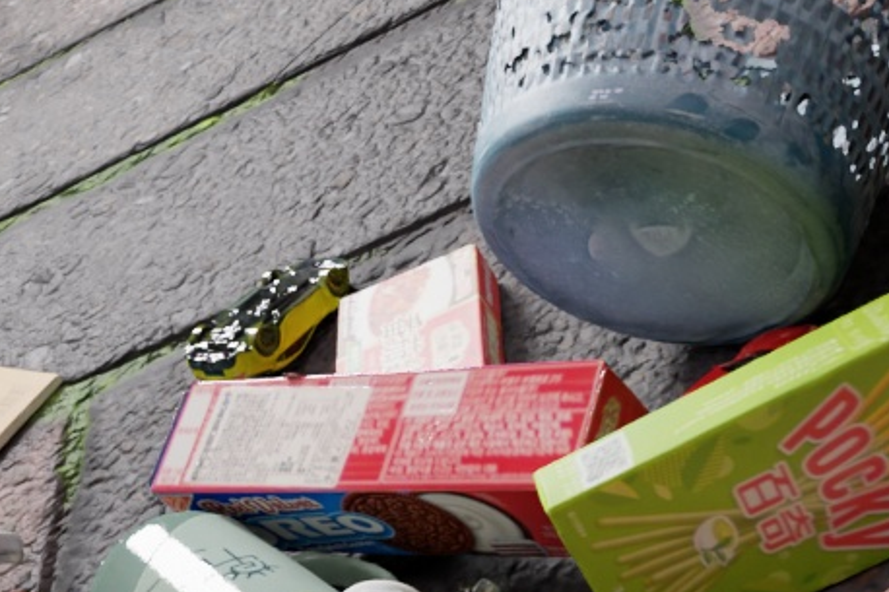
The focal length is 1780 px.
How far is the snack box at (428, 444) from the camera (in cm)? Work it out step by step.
Edges: (165, 438), (643, 413)
True span ≈ 18.8 cm
Span in the image = √((643 − 165)² + (438 − 413)²) = 479 px
Depth = focal length × true span ÷ span in the image = 1780 × 18.8 ÷ 479 = 69.9 cm
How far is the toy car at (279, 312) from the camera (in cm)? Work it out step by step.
Edges: (194, 377), (348, 264)
True span ≈ 9.7 cm
Span in the image = √((348 − 194)² + (377 − 264)²) = 191 px
Depth = focal length × true span ÷ span in the image = 1780 × 9.7 ÷ 191 = 90.4 cm
